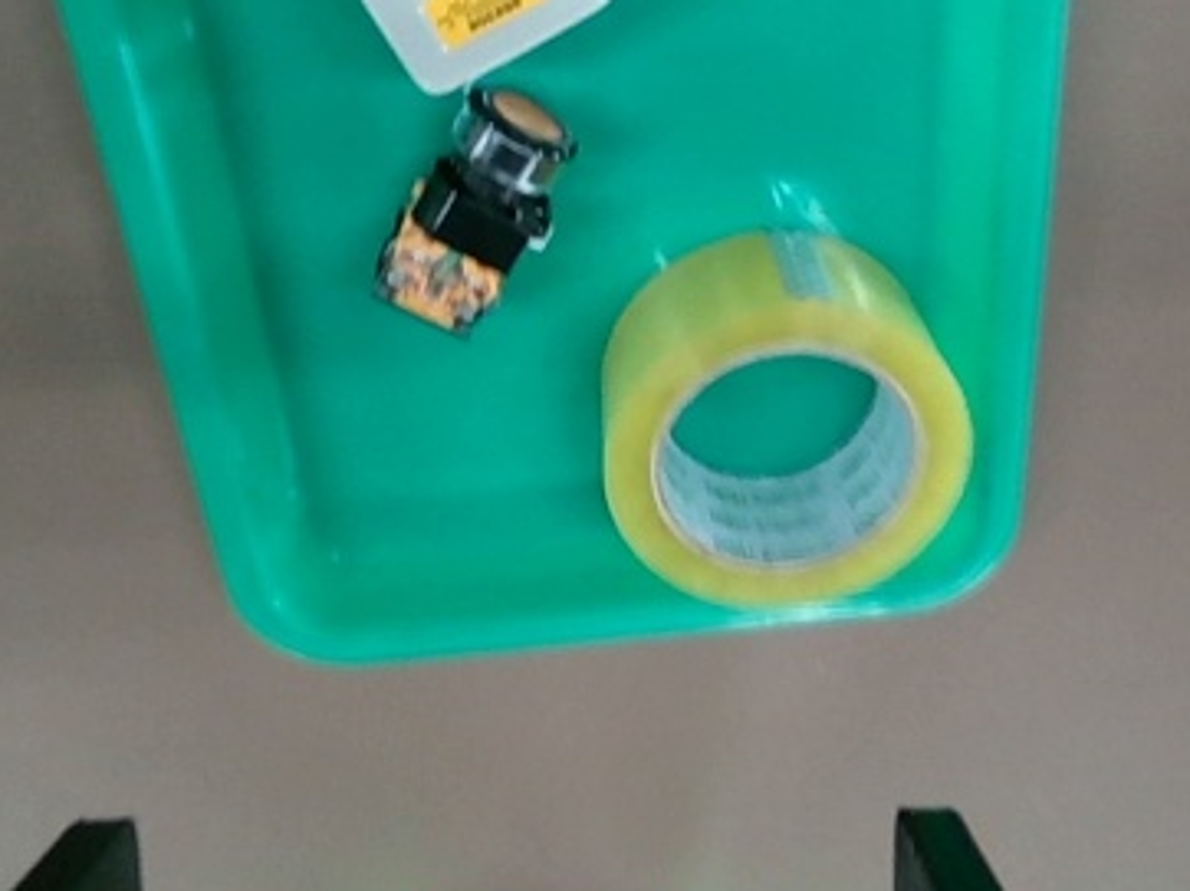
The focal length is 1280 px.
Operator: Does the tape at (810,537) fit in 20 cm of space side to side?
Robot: yep
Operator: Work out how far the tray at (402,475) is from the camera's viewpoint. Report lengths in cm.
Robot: Approximately 43.9 cm.
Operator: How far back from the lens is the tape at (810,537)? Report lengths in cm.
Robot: 41.4 cm, roughly.
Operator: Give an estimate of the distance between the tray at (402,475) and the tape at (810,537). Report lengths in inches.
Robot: Straight line: 5.5 in.
